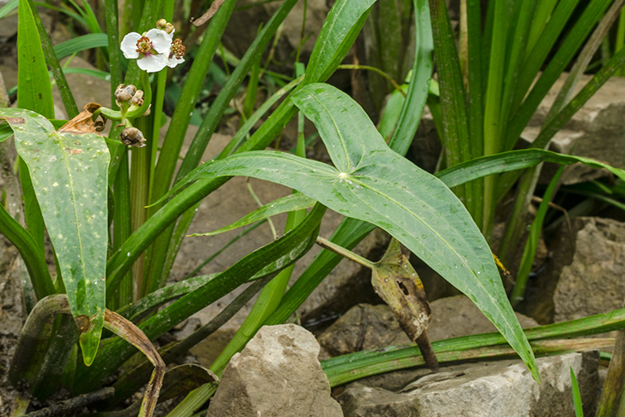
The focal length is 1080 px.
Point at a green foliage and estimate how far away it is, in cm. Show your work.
Position in the image: (385, 200)
Endpoints: (293, 99), (534, 361)
Apparent size = sqrt((534 - 293)^2 + (361 - 99)^2) = 356 px
Real size ≈ 13.7 cm
Depth = focal length * real size / apparent size = 1080 * 13.7 / 356 = 41.6 cm
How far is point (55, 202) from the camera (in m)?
0.400
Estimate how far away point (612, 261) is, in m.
0.681
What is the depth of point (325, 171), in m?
0.427
